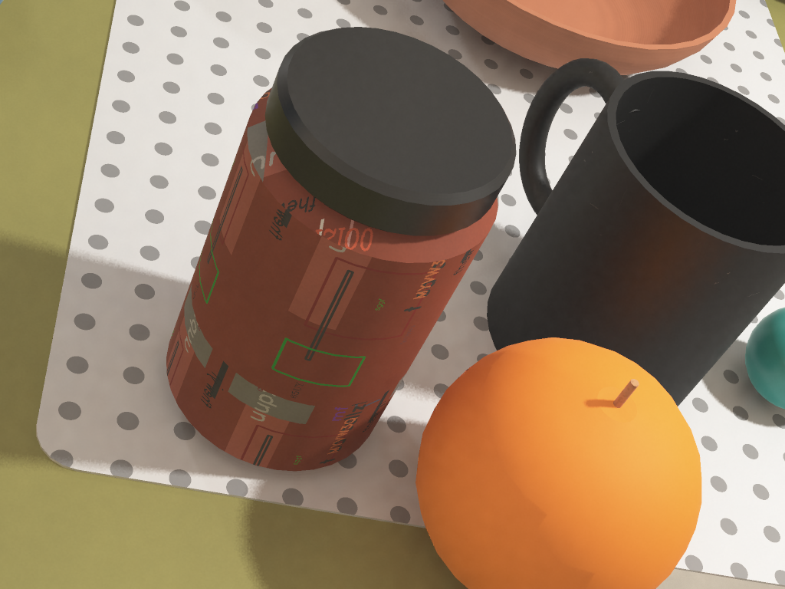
Query: Going by depth from the camera, is the jar at (336,245) the nearer one relative to the mug at (634,240)?
[A] No
[B] Yes
Result: B
Query: What's the distance from my viewpoint to pixel (649,465)?
[A] 343 millimetres
[B] 235 millimetres
Result: A
Query: how about pixel (152,534), is it farther than 640 millimetres from the camera
[A] No
[B] Yes
Result: A
Query: the depth at pixel (237,285)?
[A] 1059 millimetres
[B] 601 millimetres
[C] 194 millimetres
[D] 341 millimetres
Result: D
Query: How far from the camera would you say pixel (310,251) is?
[A] 723 millimetres
[B] 318 millimetres
[C] 1091 millimetres
[D] 480 millimetres
Result: B
Query: Looking at this photo, what's the depth of pixel (611,398)?
[A] 350 millimetres
[B] 593 millimetres
Result: A
Query: Distance between the jar at (336,245) and the mug at (634,240) please
[A] 73 millimetres
[B] 118 millimetres
[C] 192 millimetres
Result: B
